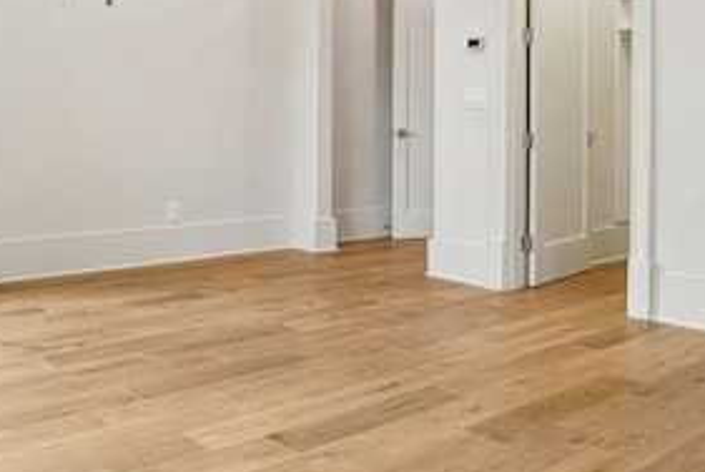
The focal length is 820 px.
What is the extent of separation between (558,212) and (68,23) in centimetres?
327

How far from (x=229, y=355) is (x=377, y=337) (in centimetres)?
68

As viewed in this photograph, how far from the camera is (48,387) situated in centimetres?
305

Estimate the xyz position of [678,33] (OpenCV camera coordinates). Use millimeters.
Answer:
(1546, -962, 3812)

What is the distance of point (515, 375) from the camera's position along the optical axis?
3243 mm

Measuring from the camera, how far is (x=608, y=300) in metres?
4.55

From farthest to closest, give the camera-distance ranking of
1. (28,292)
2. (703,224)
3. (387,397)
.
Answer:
(28,292) → (703,224) → (387,397)

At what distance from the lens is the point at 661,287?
13.2ft

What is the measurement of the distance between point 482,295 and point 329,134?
2044mm

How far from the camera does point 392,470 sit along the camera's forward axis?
2384 mm

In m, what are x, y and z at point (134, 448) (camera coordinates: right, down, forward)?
(-0.65, 0.61, 2.53)

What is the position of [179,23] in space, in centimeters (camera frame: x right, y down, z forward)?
(-120, -147, 550)

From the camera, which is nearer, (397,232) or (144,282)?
(144,282)

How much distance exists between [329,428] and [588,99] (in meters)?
3.44

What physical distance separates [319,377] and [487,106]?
2.24 m

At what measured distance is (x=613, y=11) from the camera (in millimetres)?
5604

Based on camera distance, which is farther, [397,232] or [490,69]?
[397,232]

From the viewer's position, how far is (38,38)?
4.88 metres

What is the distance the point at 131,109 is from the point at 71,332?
1.99m

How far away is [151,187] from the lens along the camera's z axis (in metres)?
5.50

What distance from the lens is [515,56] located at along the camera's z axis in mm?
4656

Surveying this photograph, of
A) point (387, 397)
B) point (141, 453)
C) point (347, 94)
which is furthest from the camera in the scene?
point (347, 94)

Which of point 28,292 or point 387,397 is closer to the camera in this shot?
point 387,397
